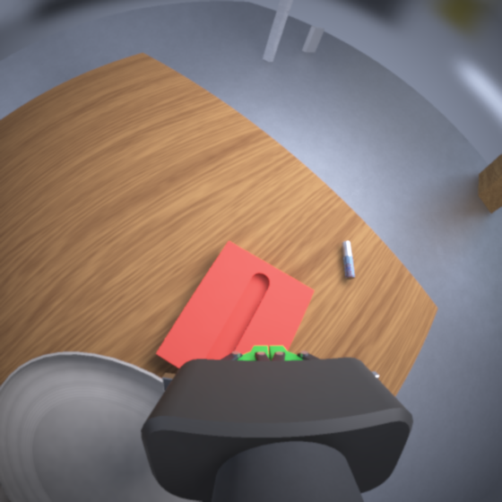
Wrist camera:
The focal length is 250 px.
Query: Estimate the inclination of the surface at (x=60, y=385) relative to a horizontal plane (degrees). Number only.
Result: 15
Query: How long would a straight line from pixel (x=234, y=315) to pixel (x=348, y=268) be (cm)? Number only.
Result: 14
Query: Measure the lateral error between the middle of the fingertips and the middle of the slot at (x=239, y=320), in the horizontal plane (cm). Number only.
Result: 3
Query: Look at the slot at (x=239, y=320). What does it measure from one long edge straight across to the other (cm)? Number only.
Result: 2
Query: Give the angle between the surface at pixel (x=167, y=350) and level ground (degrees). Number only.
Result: 0
